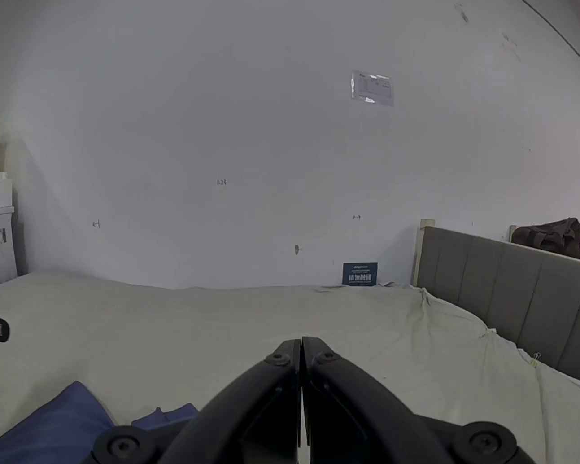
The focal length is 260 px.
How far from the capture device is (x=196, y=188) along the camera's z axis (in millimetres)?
1048

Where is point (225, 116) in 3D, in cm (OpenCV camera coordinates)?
(-28.4, -50.2, 101.8)

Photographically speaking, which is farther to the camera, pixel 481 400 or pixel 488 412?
pixel 481 400

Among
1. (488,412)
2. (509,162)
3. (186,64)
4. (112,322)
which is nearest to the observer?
(488,412)

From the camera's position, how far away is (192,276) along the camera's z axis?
109.3 centimetres

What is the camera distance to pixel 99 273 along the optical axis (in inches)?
41.06

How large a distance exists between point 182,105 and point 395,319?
1212 millimetres

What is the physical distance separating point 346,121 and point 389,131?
22.1 cm

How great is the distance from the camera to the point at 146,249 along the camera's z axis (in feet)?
3.465

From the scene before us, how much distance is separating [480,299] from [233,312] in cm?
83.9

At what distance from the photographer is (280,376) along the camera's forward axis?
0.249 ft

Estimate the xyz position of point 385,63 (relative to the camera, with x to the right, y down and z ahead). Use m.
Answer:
(0.468, -0.856, 1.045)

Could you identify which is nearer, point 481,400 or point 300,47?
point 481,400

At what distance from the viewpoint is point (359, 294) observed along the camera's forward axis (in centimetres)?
99.7

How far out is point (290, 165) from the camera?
3.532ft

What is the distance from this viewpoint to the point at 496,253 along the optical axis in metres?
0.627

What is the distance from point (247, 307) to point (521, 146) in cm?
195.0

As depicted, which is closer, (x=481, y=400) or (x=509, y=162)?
(x=481, y=400)

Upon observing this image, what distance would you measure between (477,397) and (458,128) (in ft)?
4.325

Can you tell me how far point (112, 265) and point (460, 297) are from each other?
1506 millimetres

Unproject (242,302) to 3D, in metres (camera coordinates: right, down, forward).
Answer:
(-0.178, 0.264, 0.924)

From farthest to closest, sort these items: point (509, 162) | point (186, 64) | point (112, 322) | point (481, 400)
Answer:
point (509, 162)
point (186, 64)
point (112, 322)
point (481, 400)

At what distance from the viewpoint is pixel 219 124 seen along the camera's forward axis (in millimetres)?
1021
